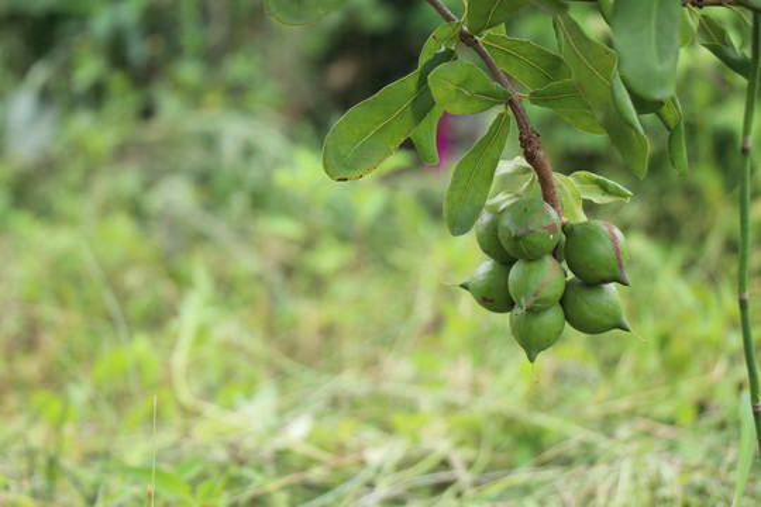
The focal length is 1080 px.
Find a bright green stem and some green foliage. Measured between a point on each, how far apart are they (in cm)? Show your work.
Bright green stem: at (746, 228), depth ≈ 53.2 cm
Green foliage: at (379, 124), depth ≈ 50.9 cm
Gap across the image ≈ 18.6 cm
Depth gap = 53.2 - 50.9 = 2.3 cm
Total distance = √(gap across the image² + depth gap²) = √(18.6² + 2.3²) = 18.7 cm
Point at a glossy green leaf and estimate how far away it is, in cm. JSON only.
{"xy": [598, 89], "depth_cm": 47.1}
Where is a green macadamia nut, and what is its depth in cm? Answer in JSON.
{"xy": [594, 307], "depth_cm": 50.3}
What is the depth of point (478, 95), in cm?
50.1
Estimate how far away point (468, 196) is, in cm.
52.3
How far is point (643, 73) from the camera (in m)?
0.426
